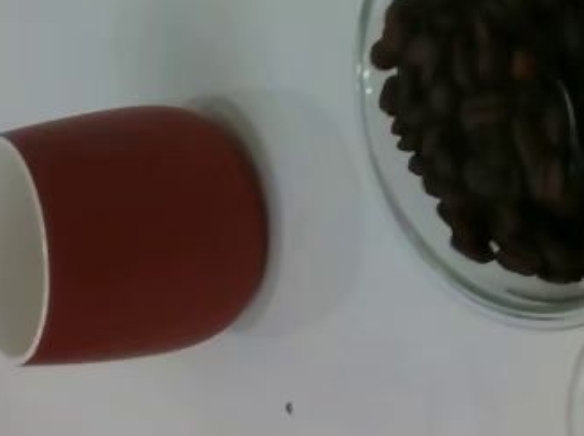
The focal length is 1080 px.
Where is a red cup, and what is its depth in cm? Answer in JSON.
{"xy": [118, 227], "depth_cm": 35.5}
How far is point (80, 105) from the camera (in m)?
0.516
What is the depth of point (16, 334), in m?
0.381
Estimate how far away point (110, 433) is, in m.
0.510
